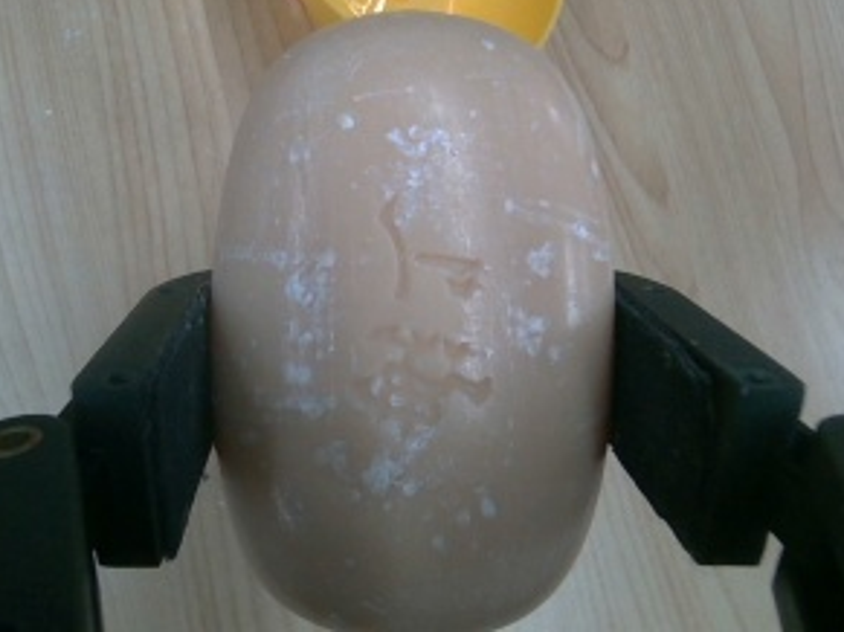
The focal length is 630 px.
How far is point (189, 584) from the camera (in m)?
0.184
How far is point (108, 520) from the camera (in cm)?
6.6
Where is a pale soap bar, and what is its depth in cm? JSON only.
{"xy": [416, 329], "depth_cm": 6.9}
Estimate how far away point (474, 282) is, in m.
0.070
